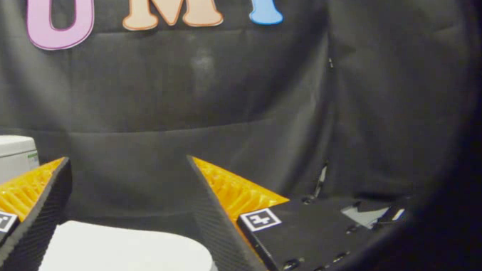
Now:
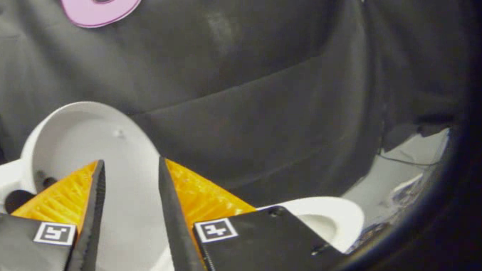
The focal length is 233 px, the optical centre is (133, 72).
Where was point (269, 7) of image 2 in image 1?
[210, 63]
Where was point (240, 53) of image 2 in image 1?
[164, 101]
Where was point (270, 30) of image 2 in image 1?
[203, 86]
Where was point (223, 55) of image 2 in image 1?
[147, 99]
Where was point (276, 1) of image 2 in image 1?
[221, 58]
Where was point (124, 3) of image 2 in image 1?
[74, 35]
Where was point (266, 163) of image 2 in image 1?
[167, 205]
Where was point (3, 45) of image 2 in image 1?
out of view
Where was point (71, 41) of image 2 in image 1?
[25, 56]
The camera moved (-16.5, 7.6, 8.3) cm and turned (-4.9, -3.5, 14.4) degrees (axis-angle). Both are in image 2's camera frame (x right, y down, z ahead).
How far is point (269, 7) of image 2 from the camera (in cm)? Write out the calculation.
Same point in image 1: (210, 63)
Lens distortion: too large to triangulate
Estimated depth ≈ 64.0 cm
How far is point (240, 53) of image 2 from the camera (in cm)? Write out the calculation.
Same point in image 1: (164, 101)
Lens distortion: too large to triangulate
Estimated depth ≈ 66.1 cm
